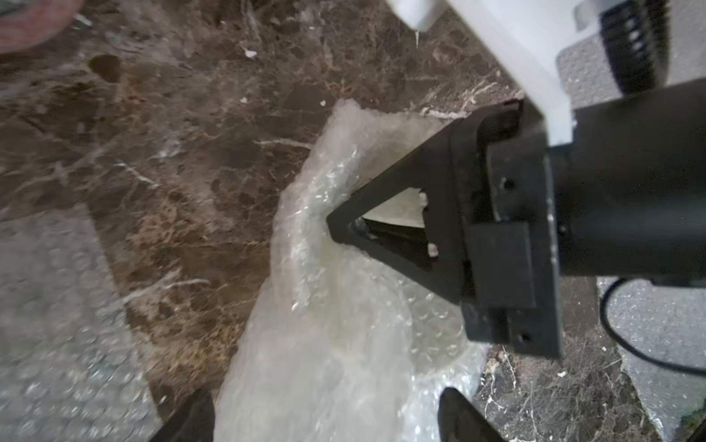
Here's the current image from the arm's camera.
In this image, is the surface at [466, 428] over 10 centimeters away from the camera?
No.
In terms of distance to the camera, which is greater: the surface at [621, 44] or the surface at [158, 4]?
The surface at [158, 4].
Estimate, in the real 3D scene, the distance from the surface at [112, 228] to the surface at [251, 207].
8 centimeters.
